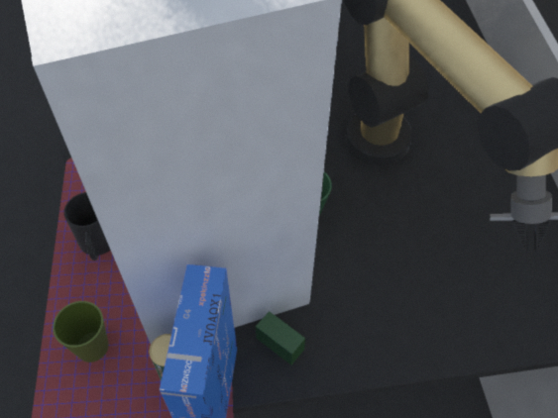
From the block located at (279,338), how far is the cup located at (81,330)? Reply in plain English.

Approximately 35.3 cm.

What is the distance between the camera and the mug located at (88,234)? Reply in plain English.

About 115.5 cm from the camera.

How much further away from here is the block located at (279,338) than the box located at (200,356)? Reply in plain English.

Roughly 27.8 cm farther from the camera.

